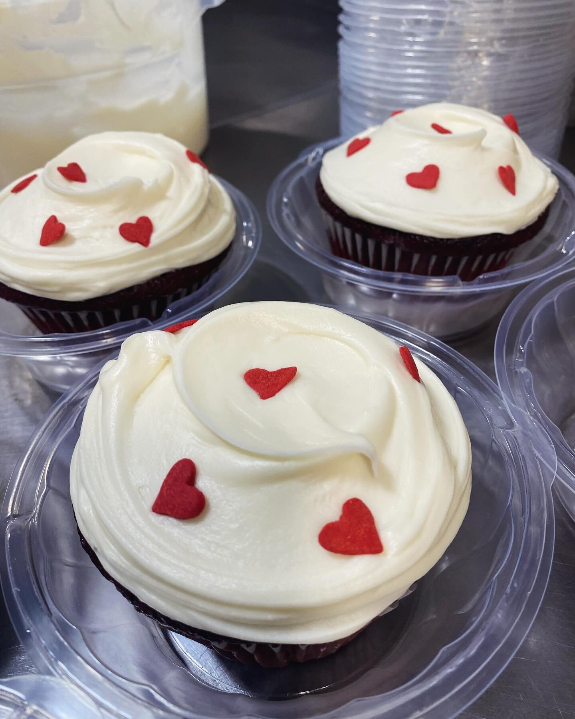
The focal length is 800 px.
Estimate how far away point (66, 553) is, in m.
0.18
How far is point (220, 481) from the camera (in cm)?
16.0
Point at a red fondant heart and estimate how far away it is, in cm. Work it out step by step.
Position in the image: (179, 492)
Endpoints: (175, 518), (185, 459)
Apparent size = sqrt((185 - 175)**2 + (518 - 459)**2) = 60 px
Real size ~ 1.2 cm
Depth = focal length * real size / apparent size = 800 * 1.2 / 60 = 16.0 cm
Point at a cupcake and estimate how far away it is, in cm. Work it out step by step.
Position in the image: (268, 477)
Endpoints: (70, 483), (469, 469)
Apparent size = sqrt((469 - 70)**2 + (483 - 469)**2) = 399 px
Real size ~ 8.0 cm
Depth = focal length * real size / apparent size = 800 * 8.0 / 399 = 16.0 cm
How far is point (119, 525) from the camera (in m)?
0.16
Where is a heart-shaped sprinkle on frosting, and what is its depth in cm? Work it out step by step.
Position in the image: (352, 531)
Endpoints: (319, 541), (374, 524)
Apparent size = sqrt((374 - 319)**2 + (541 - 524)**2) = 58 px
Real size ~ 1.1 cm
Depth = focal length * real size / apparent size = 800 * 1.1 / 58 = 15.2 cm
